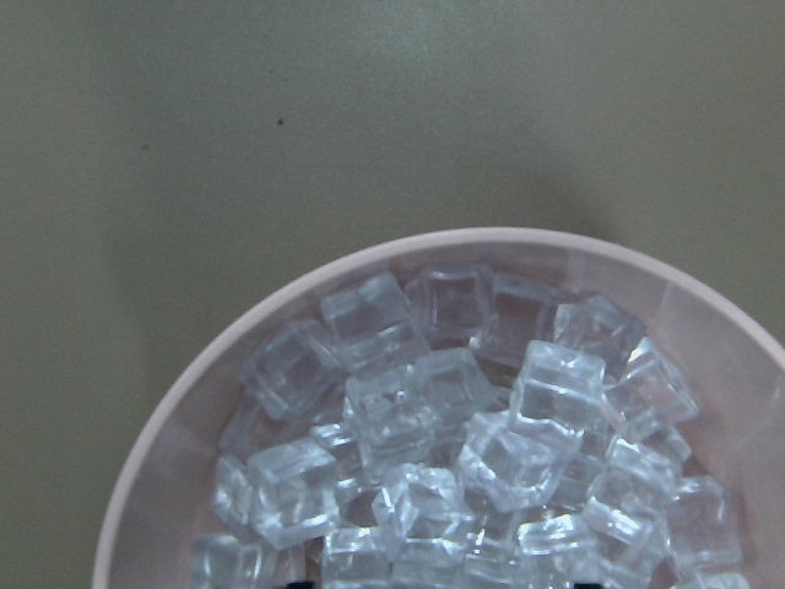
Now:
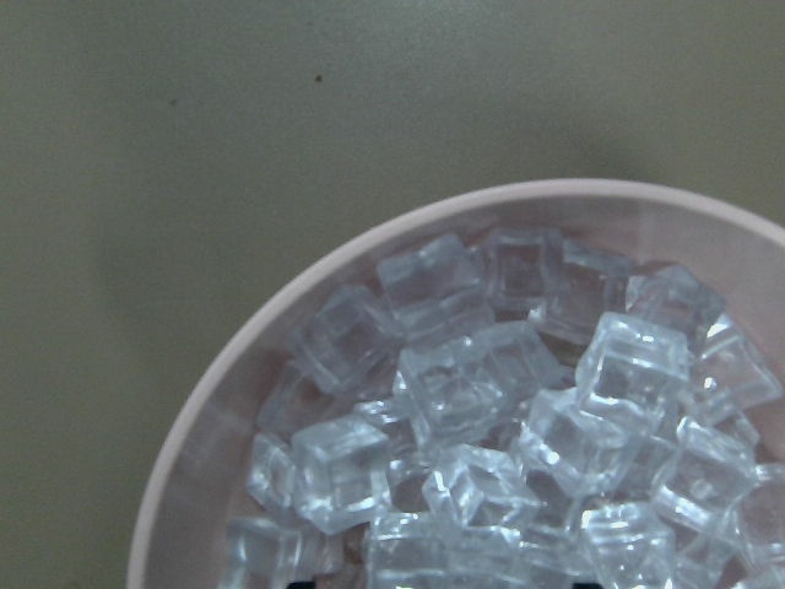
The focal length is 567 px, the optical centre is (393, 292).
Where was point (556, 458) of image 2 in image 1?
[492, 475]
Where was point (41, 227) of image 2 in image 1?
[24, 263]
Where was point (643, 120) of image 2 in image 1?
[587, 156]
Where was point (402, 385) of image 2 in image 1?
[350, 411]
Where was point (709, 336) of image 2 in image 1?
[630, 361]
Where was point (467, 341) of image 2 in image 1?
[410, 369]
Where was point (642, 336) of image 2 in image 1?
[565, 363]
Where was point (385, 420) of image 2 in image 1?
[336, 442]
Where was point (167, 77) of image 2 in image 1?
[140, 123]
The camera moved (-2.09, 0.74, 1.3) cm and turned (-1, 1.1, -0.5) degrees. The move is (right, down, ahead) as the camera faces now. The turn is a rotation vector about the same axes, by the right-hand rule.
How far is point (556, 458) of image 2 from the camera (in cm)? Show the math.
In image 1: (492, 475)
Lens distortion: small
Corrected for the turn = (492, 475) rotated by (1, -1.1, 0.5) degrees = (479, 464)
Shift in x = 479 - 556 = -77 px
Pixels from centre = 479 - 393 = 86 px
Depth = (focal length × move right - pixels from centre × move ahead) / shift = (567 × (-2.09) - 86 × 1.3) / (-77) = (-1185.03 - 111.8) / (-77) = -1296.83 / (-77) = 16.8 cm
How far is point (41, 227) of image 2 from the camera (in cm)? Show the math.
In image 1: (24, 263)
Lens distortion: small
Corrected for the turn = (24, 263) rotated by (1, -1.1, 0.5) degrees = (8, 249)
Shift in x = 8 - 41 = -33 px
Pixels from centre = 8 - 393 = -385 px
Depth = (focal length × move right - pixels from centre × move ahead) / shift = (567 × (-2.09) - (-385) × 1.3) / (-33) = (-1185.03 - (-500.5)) / (-33) = -684.53 / (-33) = 20.7 cm
